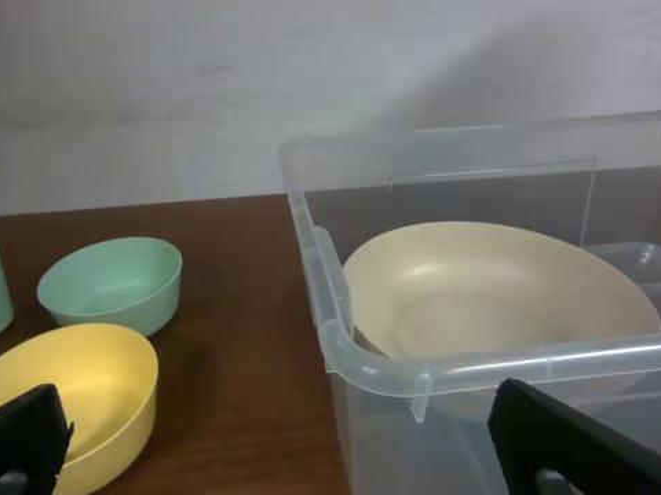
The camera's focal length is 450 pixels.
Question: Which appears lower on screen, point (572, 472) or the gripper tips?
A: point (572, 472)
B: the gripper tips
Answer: A

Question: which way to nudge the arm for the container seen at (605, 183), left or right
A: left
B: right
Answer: B

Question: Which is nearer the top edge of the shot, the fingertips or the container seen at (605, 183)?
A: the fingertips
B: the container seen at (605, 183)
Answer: B

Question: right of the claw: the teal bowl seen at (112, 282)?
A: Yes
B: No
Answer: B

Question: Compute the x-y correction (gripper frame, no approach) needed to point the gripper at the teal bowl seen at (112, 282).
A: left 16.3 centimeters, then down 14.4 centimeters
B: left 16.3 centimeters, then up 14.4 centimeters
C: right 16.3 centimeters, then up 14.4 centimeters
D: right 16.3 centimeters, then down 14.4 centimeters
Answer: A

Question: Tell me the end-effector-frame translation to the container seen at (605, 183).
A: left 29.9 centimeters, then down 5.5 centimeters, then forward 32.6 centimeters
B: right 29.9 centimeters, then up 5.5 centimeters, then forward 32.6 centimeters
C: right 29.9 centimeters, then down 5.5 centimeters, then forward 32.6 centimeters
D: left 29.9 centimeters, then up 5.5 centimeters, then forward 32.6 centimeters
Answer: C

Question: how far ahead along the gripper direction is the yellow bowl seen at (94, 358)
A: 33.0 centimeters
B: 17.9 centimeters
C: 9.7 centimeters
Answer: B

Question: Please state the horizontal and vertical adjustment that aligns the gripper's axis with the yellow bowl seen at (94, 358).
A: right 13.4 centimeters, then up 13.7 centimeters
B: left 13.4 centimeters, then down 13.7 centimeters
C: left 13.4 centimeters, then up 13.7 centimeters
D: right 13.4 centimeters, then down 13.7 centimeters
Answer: B

